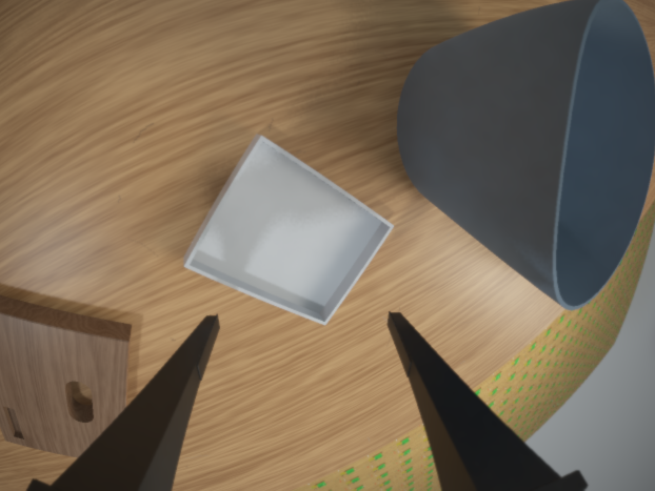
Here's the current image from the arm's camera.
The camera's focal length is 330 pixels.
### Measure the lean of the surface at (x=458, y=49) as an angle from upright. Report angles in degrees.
~10 deg.

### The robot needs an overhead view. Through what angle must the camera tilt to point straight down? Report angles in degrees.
~33 deg.

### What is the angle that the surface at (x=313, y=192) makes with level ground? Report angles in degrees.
~0 deg.

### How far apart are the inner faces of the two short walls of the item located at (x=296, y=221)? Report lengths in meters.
~0.076 m.

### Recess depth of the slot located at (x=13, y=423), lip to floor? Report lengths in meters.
~0.004 m.

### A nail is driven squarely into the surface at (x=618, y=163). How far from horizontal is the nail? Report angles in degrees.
~6 deg.

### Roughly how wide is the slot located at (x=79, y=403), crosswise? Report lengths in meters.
~0.015 m.

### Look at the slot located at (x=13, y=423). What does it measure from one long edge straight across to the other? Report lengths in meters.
~0.008 m.

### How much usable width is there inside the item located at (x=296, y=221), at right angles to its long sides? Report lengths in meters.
~0.059 m.

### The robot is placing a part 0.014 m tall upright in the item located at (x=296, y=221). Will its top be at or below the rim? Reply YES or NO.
NO.

